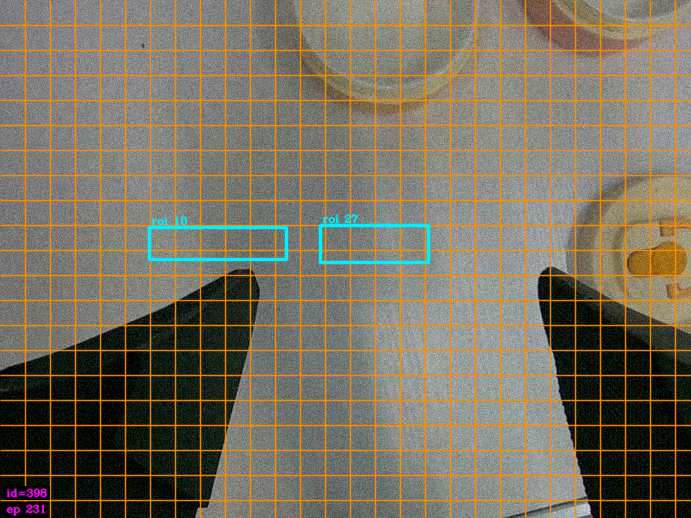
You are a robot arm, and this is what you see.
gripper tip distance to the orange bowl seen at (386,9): 0.241 m
